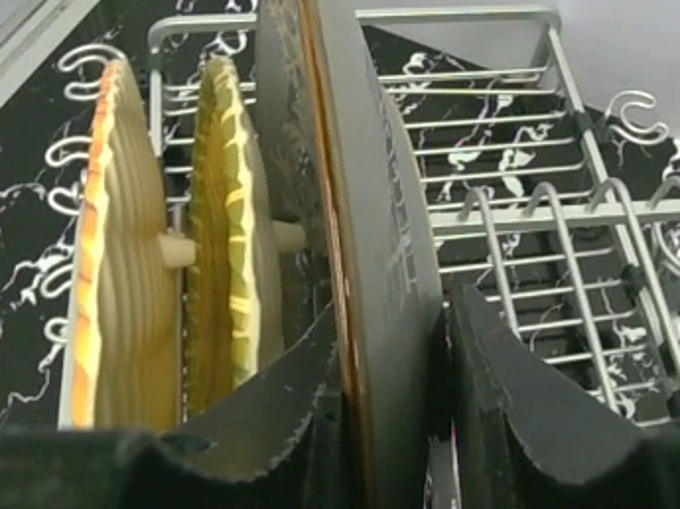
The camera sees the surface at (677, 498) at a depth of 0.036 m.
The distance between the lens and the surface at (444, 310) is 0.141 m.
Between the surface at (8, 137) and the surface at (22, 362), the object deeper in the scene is the surface at (8, 137).
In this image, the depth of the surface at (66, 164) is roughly 0.578 m.
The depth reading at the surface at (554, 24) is 0.569 m.
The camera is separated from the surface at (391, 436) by 0.108 m.
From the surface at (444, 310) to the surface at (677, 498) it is 0.104 m.
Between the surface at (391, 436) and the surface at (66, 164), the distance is 0.521 m.
